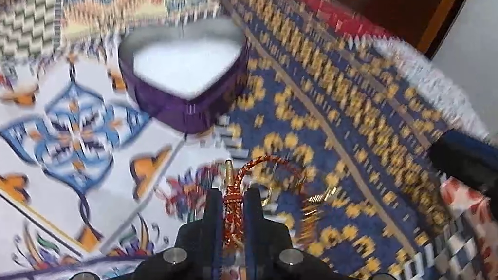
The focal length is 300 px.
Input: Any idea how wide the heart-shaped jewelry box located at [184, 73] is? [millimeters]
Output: 88mm
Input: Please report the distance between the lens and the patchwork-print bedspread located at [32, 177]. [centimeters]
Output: 14.9cm
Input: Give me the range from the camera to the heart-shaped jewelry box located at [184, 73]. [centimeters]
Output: 20.7cm
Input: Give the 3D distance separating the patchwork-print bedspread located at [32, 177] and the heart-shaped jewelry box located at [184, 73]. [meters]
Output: 0.124m
